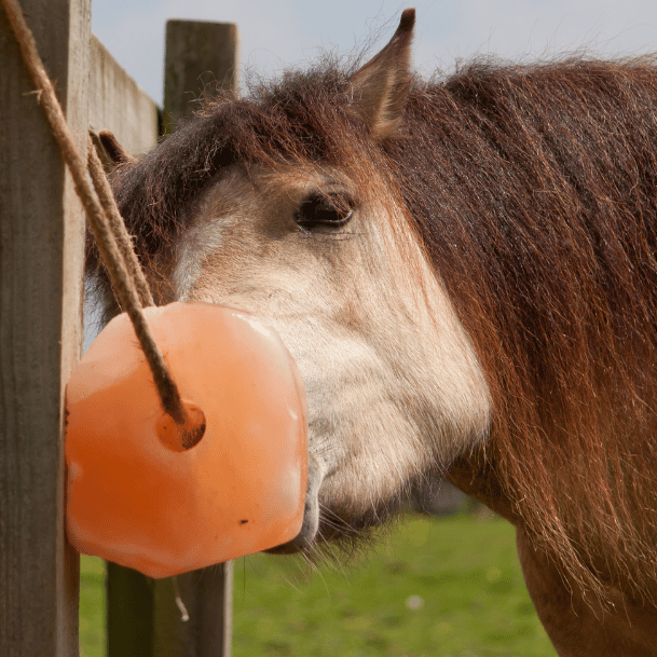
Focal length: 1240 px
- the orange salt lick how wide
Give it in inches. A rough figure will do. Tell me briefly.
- Something like 7 inches.
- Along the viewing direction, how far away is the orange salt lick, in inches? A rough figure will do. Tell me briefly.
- Close to 35 inches.
